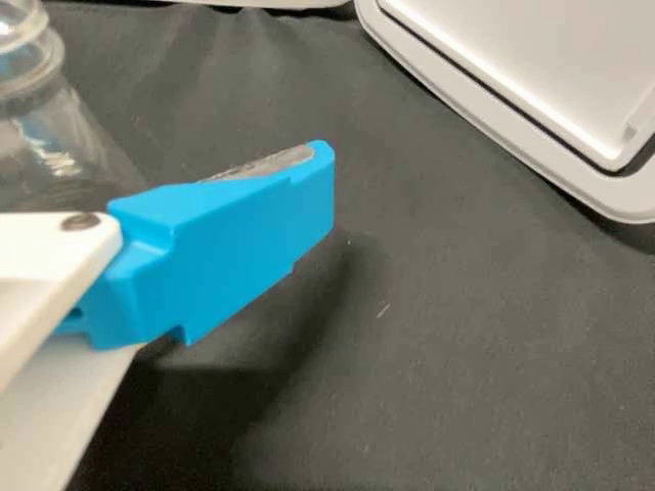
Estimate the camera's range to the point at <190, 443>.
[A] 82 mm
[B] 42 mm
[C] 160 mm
[C] 160 mm
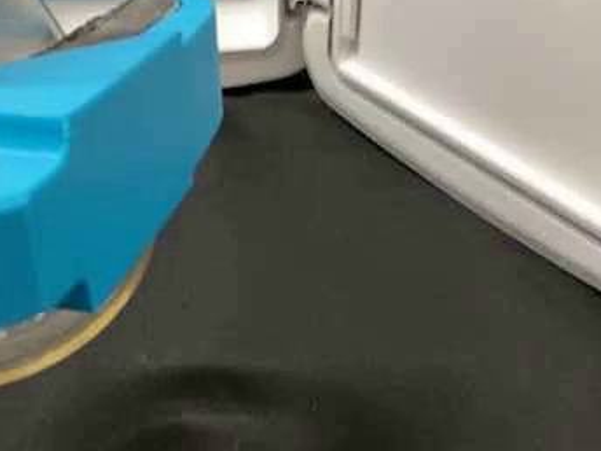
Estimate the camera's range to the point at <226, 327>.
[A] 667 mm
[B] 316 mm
[B] 316 mm
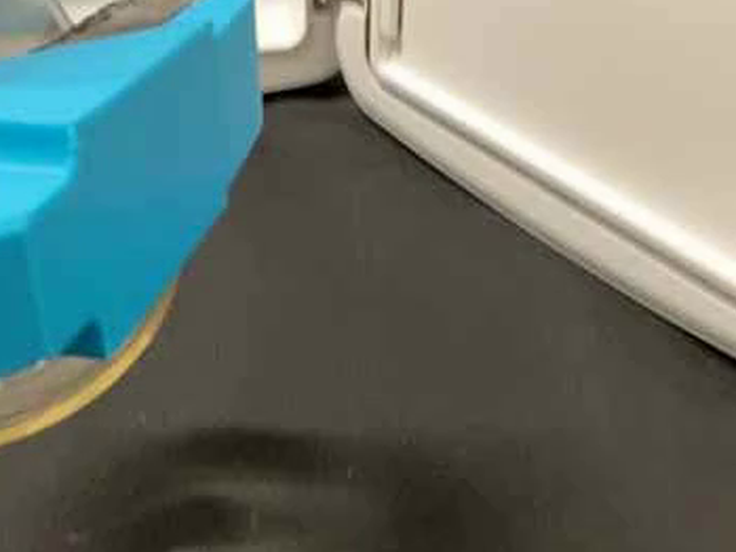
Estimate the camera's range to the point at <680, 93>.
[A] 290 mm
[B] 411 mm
[A] 290 mm
